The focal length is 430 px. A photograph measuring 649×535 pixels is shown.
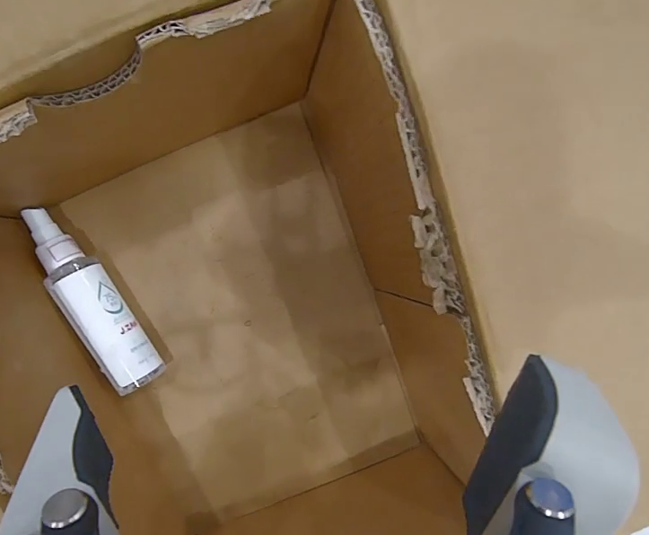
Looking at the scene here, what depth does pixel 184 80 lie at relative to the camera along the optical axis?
22.0cm

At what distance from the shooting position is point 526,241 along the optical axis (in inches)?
7.72

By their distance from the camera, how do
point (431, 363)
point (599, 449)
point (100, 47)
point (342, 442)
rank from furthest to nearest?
point (342, 442) → point (431, 363) → point (100, 47) → point (599, 449)

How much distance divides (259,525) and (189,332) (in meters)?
0.164

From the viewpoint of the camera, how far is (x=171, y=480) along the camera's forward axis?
334 mm

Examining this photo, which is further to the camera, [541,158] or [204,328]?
[204,328]

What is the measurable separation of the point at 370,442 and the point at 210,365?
14.9 centimetres

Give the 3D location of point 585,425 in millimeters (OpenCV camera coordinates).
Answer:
(51, 31, 81)

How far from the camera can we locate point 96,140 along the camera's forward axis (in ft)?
0.792

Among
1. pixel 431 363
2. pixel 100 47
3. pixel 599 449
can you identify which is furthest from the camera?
pixel 431 363

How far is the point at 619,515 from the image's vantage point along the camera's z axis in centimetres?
7.4

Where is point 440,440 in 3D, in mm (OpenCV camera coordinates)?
(84, 128, 303)

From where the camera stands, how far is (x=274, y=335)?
1.117 ft

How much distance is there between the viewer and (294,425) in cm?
34.7

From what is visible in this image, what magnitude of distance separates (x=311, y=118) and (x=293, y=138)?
0.063 feet

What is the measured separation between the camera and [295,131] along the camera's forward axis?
1.092 ft

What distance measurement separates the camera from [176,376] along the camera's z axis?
0.332m

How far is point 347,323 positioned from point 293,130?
0.492ft

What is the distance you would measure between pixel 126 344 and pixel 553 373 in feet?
0.885

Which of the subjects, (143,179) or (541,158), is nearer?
(541,158)

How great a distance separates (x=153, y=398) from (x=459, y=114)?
0.943 feet

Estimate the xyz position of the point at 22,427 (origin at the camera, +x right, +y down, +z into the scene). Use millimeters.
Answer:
(-148, 78, 199)

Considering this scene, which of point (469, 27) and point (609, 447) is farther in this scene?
point (469, 27)
